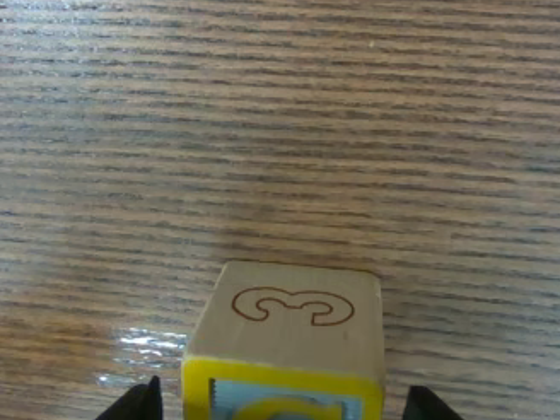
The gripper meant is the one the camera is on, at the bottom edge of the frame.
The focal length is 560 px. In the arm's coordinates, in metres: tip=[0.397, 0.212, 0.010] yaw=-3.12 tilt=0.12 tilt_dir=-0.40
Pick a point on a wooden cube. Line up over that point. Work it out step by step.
Wooden cube: at (284, 355)
Spot straight below the gripper: (280, 411)
Gap right in the picture: about 0.001 m
Gap up in the picture: about 0.018 m
Picture right, in the arm's axes = (cos(yaw), sin(yaw)) = (cos(-3.12), sin(-3.12)) = (-1.000, -0.022)
Picture up, in the arm's axes = (-sin(yaw), cos(yaw)) = (0.022, -1.000)
Move = gap right * picture right + gap up * picture up = 0.001 * (-1.000, -0.022) + 0.018 * (0.022, -1.000) = (-0.001, -0.018) m
New position = tip + move = (0.397, 0.212) + (-0.001, -0.018) = (0.396, 0.194) m
Distance to move = sqrt((-0.001)^2 + (-0.018)^2) = 0.018 m
Already lined up (within 0.02 m)? 0.018 < 0.02, so yes
